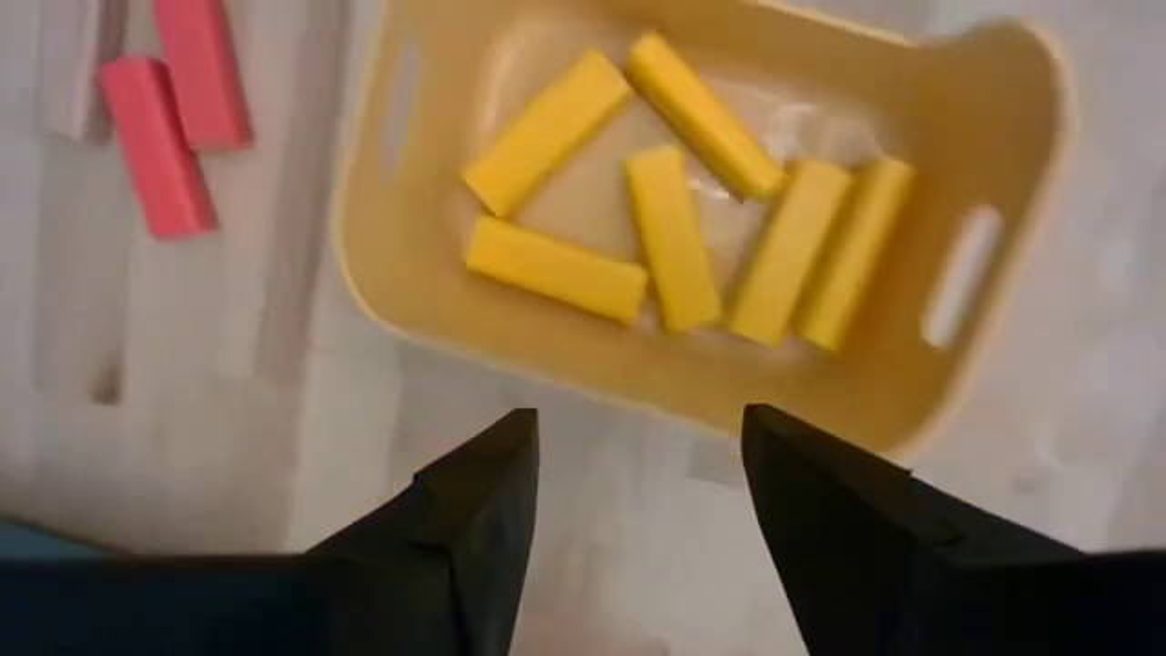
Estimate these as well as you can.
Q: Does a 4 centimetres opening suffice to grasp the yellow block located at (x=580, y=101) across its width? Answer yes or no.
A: yes
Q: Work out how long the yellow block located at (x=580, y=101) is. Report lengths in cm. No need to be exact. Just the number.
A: 7
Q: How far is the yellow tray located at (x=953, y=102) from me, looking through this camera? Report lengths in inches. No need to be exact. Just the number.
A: 8
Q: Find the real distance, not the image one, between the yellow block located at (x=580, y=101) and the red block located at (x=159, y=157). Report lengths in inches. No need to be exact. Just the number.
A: 7
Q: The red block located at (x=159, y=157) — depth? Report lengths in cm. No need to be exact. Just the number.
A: 25
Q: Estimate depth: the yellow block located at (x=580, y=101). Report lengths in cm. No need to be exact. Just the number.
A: 23
